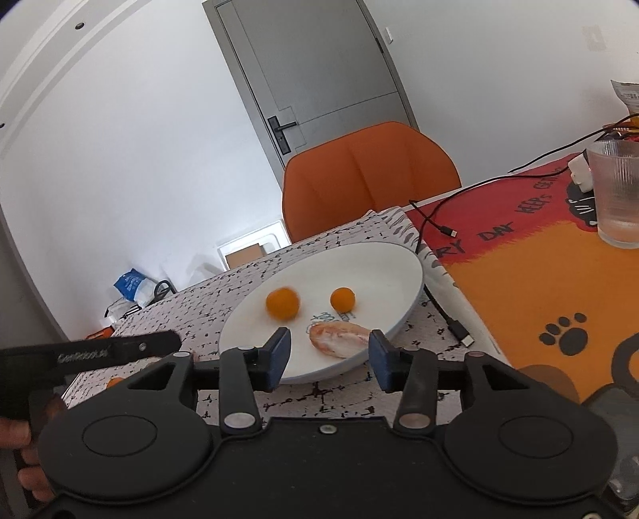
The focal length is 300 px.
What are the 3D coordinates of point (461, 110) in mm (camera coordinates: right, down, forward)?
(541, -624, 1011)

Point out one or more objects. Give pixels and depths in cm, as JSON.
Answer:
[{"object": "pink slice", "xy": [340, 338], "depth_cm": 22.9}]

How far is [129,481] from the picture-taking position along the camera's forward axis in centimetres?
3.2

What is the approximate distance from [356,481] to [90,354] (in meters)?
0.16

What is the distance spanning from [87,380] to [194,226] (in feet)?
5.02

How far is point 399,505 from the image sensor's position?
0.113 ft

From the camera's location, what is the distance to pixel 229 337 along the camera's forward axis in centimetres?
27.7

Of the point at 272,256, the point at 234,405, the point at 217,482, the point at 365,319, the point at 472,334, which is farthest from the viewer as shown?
the point at 272,256

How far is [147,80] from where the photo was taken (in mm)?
1360

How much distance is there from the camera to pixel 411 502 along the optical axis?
1.36 inches

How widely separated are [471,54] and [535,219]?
0.78 metres

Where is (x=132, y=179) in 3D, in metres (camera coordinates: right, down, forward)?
(-1.305, -0.566, 1.616)

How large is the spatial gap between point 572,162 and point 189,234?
195.2cm

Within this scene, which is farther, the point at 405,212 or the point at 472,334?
the point at 405,212

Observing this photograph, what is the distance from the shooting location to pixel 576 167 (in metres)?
0.31

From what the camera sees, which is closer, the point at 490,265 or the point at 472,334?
the point at 472,334

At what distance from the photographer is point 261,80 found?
4.729 feet

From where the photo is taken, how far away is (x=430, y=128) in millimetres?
1415
